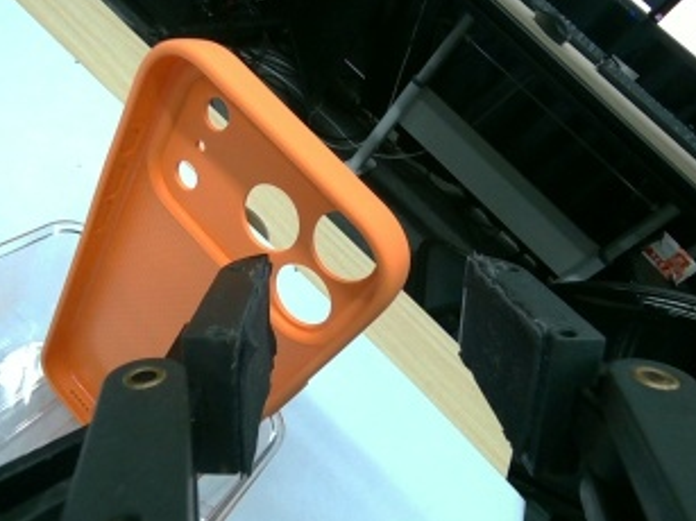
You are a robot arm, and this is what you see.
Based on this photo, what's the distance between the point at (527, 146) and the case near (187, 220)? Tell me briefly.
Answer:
That's roughly 171.0 cm.
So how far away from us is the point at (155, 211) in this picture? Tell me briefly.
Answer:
That's 13.0 cm.
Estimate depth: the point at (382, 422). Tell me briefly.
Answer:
The point at (382, 422) sits about 27.7 cm away.
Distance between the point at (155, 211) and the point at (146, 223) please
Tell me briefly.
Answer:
Approximately 0.6 cm.
